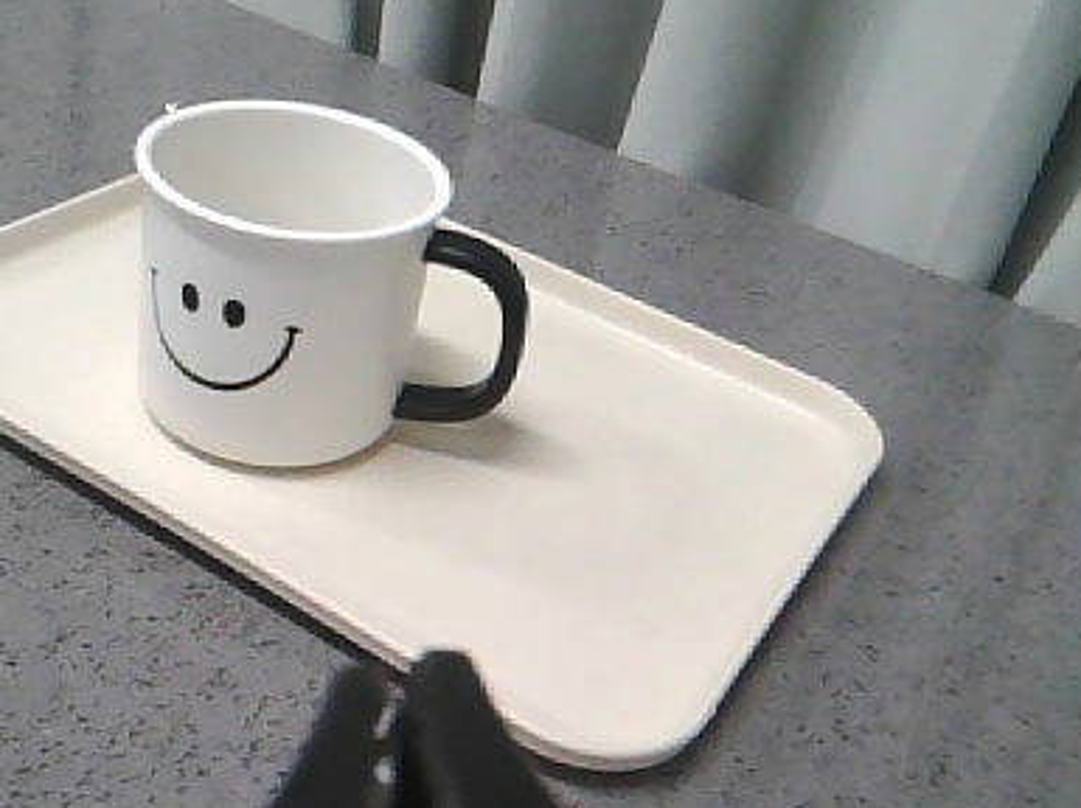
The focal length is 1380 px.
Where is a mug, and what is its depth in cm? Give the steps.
Position in the image: (296, 237)
Edge pixels: (140, 285), (519, 279)
Apparent span = √((519 − 140)² + (285 − 279)²) = 379 px
Physical span ≈ 11.2 cm
Distance = focal length × physical span / apparent span = 1380 × 11.2 / 379 = 40.8 cm
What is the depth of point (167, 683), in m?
0.353
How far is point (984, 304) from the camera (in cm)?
60.9
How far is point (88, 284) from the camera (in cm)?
50.3
